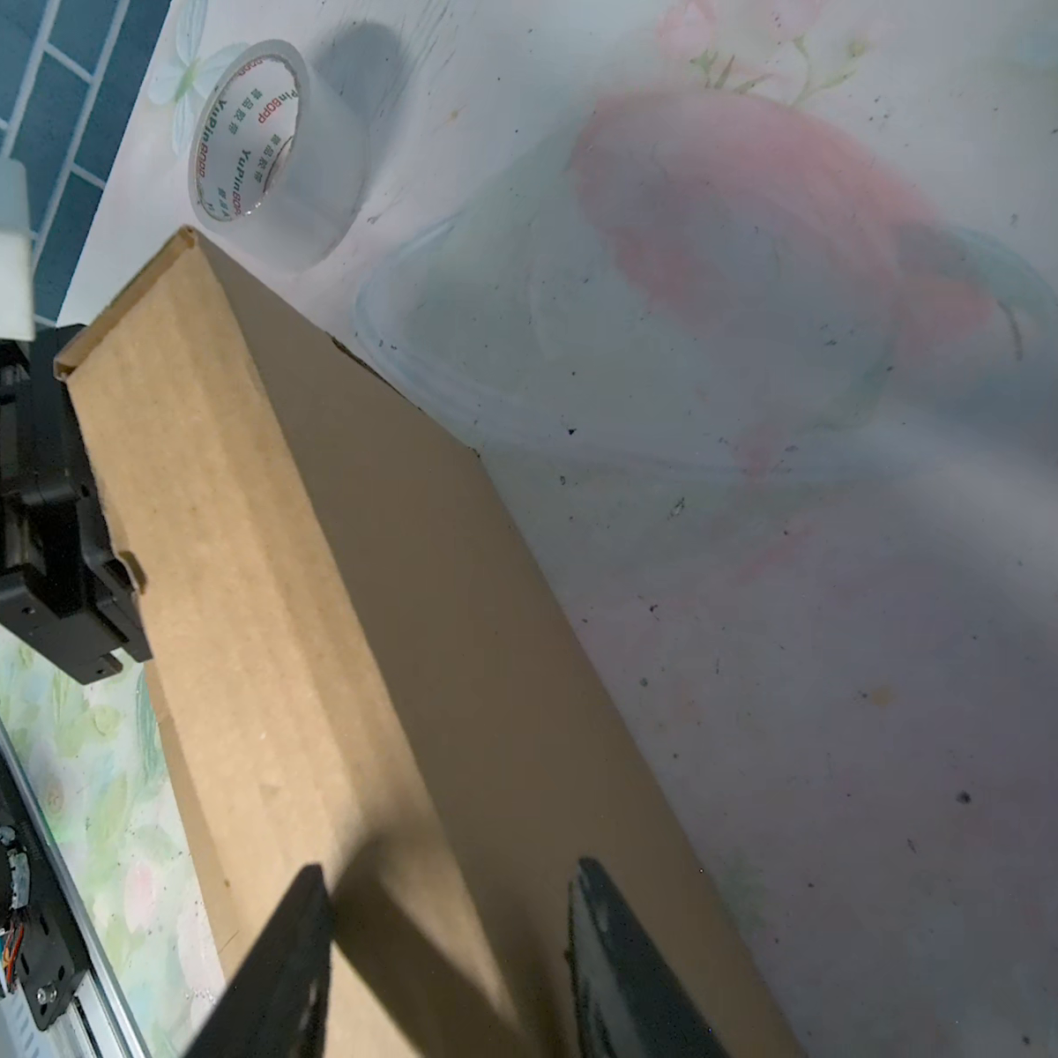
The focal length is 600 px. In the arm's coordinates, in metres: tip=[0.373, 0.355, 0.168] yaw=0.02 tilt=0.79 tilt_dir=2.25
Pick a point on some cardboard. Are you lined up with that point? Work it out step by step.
Cardboard: pixel (395, 736)
Going straight down, the gripper lands at: (435, 896)
Error right in the image ≈ -0.006 m
Error up in the image ≈ 0.022 m
Image right, in the arm's axes = (cos(yaw), sin(yaw)) = (cos(0.02), sin(0.02)) = (1.000, 0.020)
Image up, in the arm's axes = (-sin(yaw), cos(yaw)) = (-0.020, 1.000)
Move = error right * image right + error up * image up = -0.006 * (1.000, 0.020) + 0.022 * (-0.020, 1.000) = (-0.006, 0.022) m
Goal = tip + move = (0.373, 0.355) + (-0.006, 0.022) = (0.367, 0.377) m
Length of the move = sqrt((-0.006)^2 + 0.022^2) = 0.023 m
Lined up (within 0.02 m)? 0.023 >= 0.02, so no
